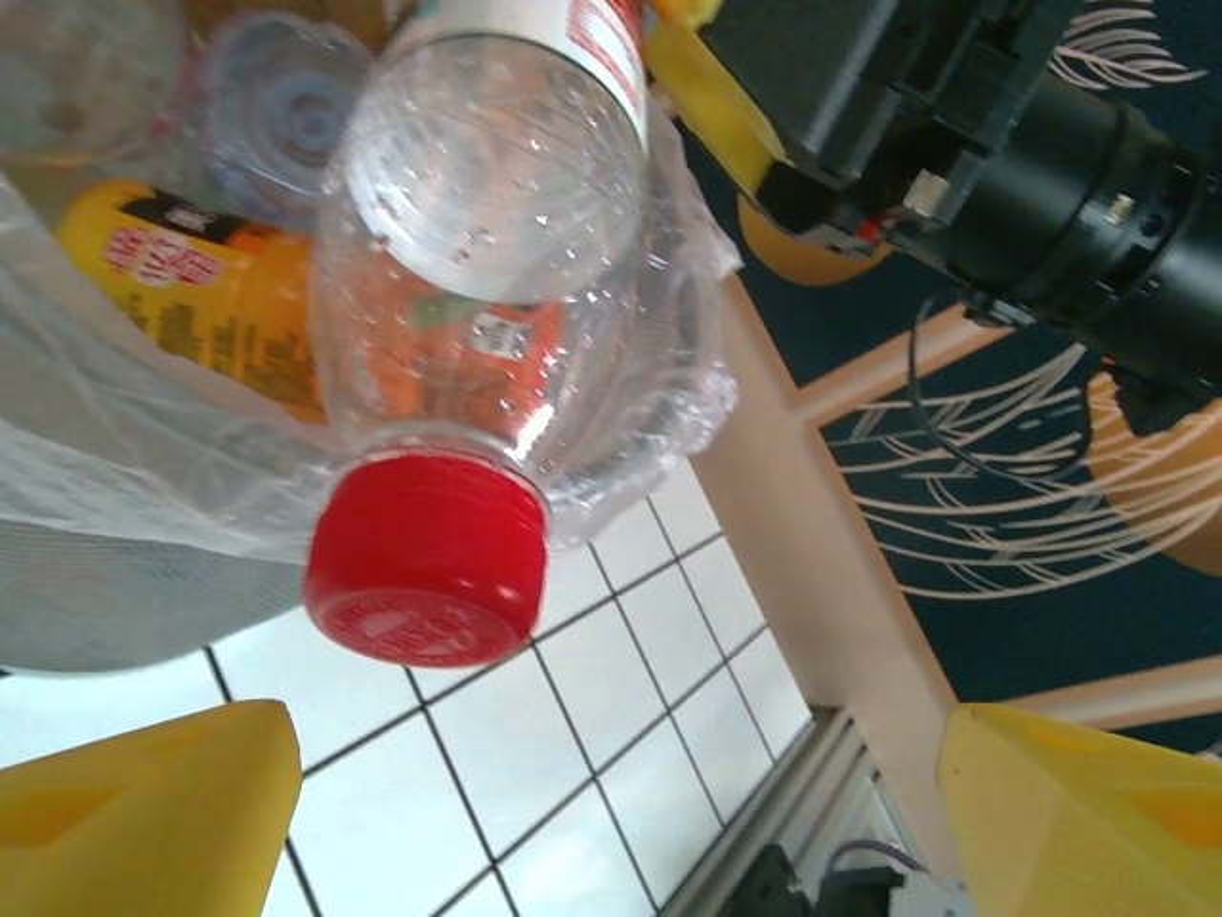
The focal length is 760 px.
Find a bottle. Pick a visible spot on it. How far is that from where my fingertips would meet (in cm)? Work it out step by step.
Where the fingertips would meet: pixel (618, 737), depth ≈ 9.4 cm
Bottle: pixel (493, 161), depth ≈ 13.5 cm
Ahead = object depth − fingertip depth = 13.5 − 9.4 = 4.1 cm
Right of the fingertips ≈ -2.2 cm
Down from the fingertips ≈ -8.8 cm
Total distance = √(ahead² + right² + down²) = √(4.1² + (-2.2)² + (-8.8)²) = 10.0 cm
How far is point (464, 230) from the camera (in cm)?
13.2
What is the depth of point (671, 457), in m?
0.222
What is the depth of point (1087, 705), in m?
0.665
